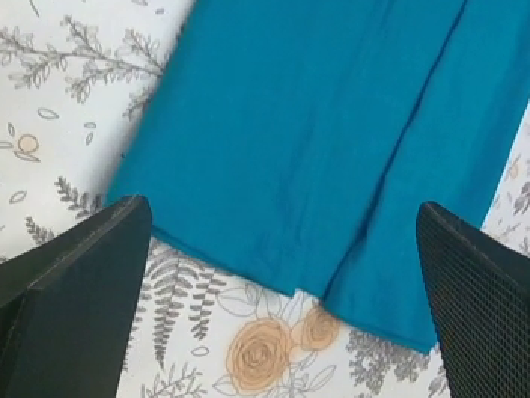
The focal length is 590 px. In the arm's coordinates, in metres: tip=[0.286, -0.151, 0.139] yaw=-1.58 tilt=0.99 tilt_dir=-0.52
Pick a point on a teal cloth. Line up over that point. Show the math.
Teal cloth: pixel (353, 70)
Spot straight below the gripper: (101, 165)
Error right in the picture ≈ 0.139 m
Error up in the picture ≈ 0.045 m
Picture right, in the arm's axes = (cos(yaw), sin(yaw)) = (cos(-1.58), sin(-1.58)) = (-0.009, -1.000)
Picture up, in the arm's axes = (-sin(yaw), cos(yaw)) = (1.000, -0.009)
Move = error right × picture right + error up × picture up = 0.139 × (-0.009, -1.000) + 0.045 × (1.000, -0.009) = (0.044, -0.139) m
Target = tip + move = (0.286, -0.151) + (0.044, -0.139) = (0.330, -0.290) m
Distance to move = √(0.044² + (-0.139)²) = 0.146 m
Lined up already (within 0.02 m)? 0.146 ≥ 0.02, so no
